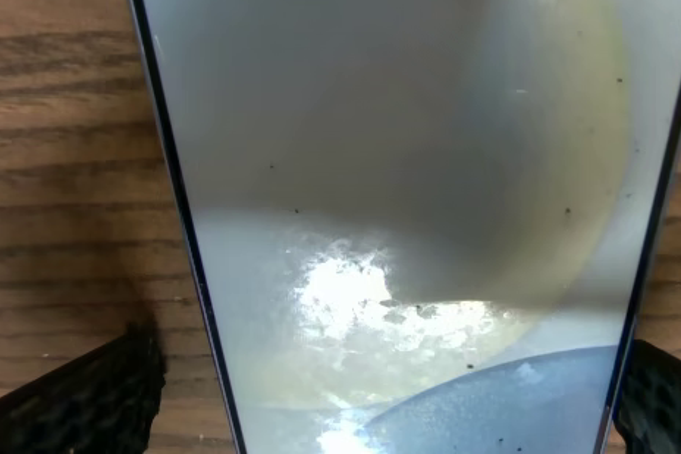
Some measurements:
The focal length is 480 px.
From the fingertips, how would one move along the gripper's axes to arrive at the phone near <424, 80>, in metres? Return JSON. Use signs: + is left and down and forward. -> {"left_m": -0.01, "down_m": -0.06, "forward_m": 0.00}
